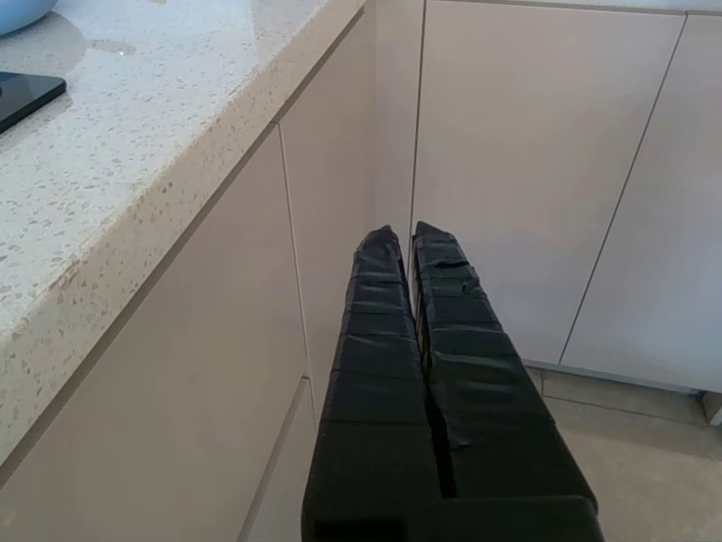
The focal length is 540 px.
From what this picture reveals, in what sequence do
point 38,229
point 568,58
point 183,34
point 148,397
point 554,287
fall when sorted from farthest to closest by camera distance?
point 554,287 → point 568,58 → point 183,34 → point 148,397 → point 38,229

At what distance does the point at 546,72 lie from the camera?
0.711 metres

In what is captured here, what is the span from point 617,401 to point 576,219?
1.502 ft

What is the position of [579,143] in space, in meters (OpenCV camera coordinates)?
(0.308, -0.180, 0.770)

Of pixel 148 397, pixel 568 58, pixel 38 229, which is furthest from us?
pixel 568 58

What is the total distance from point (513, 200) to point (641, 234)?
0.201 m

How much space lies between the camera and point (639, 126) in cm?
73.0

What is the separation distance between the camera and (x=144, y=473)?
29.5 centimetres

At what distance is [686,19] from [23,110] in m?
0.685

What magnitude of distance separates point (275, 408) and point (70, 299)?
1.135 ft

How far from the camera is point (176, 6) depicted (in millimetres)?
421

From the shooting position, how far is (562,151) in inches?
30.86

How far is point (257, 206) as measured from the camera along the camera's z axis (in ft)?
1.316

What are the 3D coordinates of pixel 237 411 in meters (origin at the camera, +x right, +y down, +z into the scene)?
(-0.097, 0.110, 0.427)

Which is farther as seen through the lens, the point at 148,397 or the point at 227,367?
the point at 227,367

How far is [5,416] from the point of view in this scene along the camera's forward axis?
0.599 feet

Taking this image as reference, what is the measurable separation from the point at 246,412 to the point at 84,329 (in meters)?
0.252

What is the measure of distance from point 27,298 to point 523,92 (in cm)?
69.0

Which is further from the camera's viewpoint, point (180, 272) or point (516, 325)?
point (516, 325)

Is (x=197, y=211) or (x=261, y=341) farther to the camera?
(x=261, y=341)

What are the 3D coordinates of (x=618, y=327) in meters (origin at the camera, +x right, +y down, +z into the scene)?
(0.456, 0.100, 0.968)

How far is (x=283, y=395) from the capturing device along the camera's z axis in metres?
0.555

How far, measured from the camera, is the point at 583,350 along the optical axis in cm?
102.4
